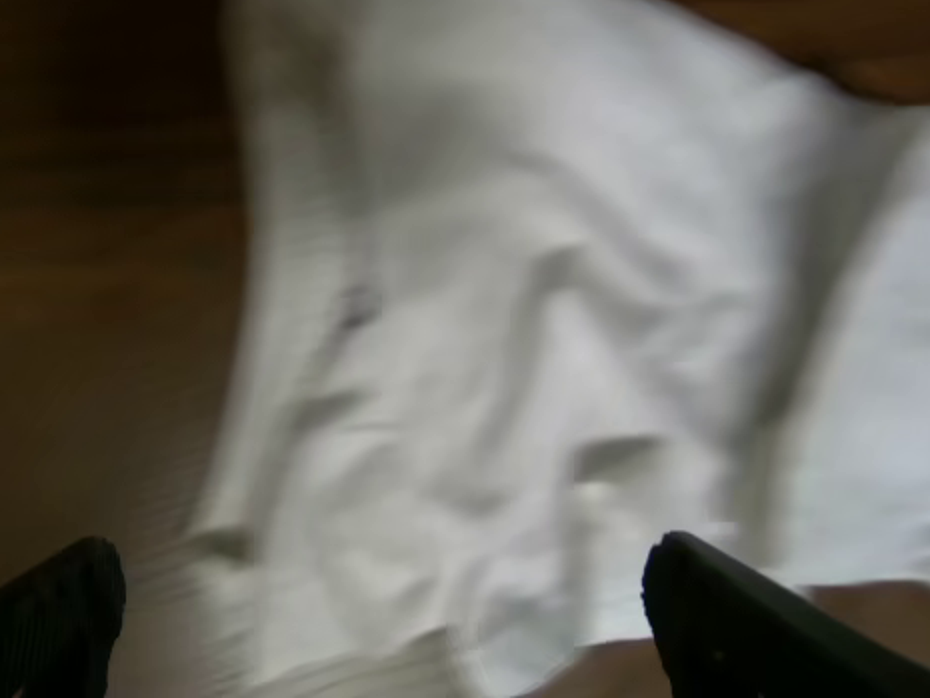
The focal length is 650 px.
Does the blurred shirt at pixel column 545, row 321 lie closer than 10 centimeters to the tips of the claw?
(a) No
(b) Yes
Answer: (a) No
